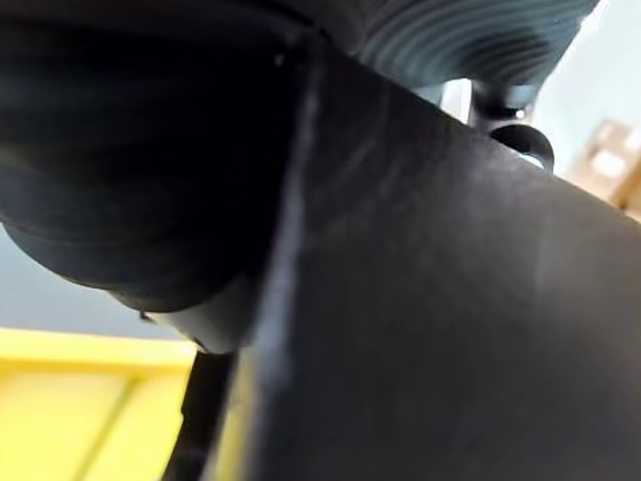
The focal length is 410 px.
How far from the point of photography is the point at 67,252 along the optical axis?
68mm

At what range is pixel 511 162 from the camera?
81 millimetres

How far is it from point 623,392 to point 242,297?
65 mm

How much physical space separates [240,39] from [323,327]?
0.124ft

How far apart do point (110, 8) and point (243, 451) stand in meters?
0.050

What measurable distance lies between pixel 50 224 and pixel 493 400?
0.220 ft

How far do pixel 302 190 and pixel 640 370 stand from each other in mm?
61

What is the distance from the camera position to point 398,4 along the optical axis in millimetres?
69

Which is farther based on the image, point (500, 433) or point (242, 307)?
point (242, 307)

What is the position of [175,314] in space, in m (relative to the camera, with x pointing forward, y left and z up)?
(0.080, 0.027, -0.014)

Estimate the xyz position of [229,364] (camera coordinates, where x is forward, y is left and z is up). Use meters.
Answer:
(0.089, 0.019, -0.026)

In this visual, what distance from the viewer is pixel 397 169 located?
2.70 inches

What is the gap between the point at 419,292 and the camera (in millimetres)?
61

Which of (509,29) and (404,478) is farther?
(509,29)

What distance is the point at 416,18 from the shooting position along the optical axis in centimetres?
7.3

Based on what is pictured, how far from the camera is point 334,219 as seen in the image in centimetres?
6.1

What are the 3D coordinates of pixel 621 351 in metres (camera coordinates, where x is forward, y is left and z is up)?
(0.065, -0.049, -0.018)

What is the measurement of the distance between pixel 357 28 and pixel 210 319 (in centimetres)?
5.8

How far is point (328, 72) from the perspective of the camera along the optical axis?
65 mm

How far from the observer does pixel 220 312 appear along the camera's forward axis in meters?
0.081

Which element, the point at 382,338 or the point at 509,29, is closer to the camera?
the point at 382,338
